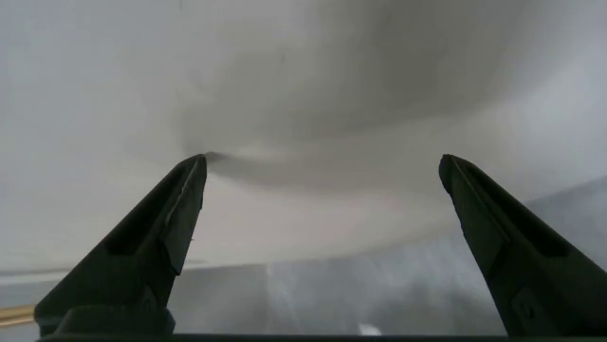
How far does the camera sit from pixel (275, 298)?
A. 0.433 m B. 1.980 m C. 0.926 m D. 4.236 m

C. 0.926 m

